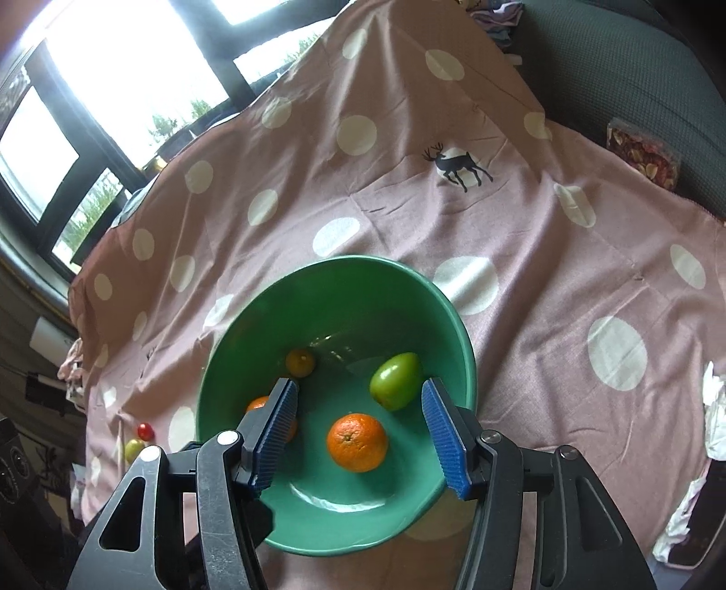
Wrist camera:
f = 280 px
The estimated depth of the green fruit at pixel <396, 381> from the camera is 7.7 inches.
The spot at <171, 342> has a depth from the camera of 14.7 inches.
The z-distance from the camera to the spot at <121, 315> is 19.6 inches.
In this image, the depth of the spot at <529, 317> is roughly 8.3 inches.
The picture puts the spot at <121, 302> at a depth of 19.4 inches.
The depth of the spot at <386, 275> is 7.6 inches.
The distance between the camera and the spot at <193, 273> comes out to 17.3 inches.
